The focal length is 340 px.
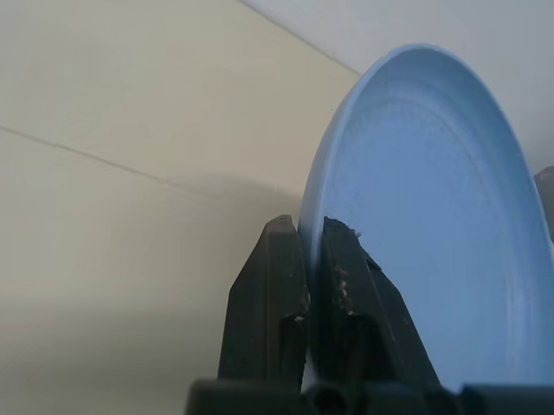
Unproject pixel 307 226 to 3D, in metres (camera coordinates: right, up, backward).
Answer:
(0.008, -0.004, -0.085)

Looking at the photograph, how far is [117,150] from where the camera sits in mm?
223

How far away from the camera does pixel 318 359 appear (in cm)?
7.4

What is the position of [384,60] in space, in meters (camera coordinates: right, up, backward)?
(0.041, 0.057, -0.130)

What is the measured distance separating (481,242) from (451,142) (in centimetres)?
6.3

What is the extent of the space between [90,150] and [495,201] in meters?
0.252

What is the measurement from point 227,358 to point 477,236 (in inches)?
7.21

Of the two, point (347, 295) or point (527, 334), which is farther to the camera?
point (527, 334)

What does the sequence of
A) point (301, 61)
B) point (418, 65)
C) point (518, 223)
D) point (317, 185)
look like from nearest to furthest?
point (317, 185) < point (418, 65) < point (518, 223) < point (301, 61)

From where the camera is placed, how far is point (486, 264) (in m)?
0.195

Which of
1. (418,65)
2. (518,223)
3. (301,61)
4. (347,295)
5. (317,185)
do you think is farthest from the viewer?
(301,61)

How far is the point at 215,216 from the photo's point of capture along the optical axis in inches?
9.38

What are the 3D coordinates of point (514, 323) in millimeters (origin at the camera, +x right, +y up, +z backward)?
(134, -65, -190)

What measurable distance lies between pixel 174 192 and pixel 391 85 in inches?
5.97

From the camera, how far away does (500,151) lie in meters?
0.199

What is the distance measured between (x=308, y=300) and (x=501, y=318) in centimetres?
17.9

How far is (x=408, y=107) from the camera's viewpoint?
0.506 ft

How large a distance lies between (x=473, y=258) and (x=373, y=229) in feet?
0.306

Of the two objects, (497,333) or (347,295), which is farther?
(497,333)

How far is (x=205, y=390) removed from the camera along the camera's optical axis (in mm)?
50

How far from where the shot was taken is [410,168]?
6.14 inches

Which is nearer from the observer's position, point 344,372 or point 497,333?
point 344,372

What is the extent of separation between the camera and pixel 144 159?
0.230 meters
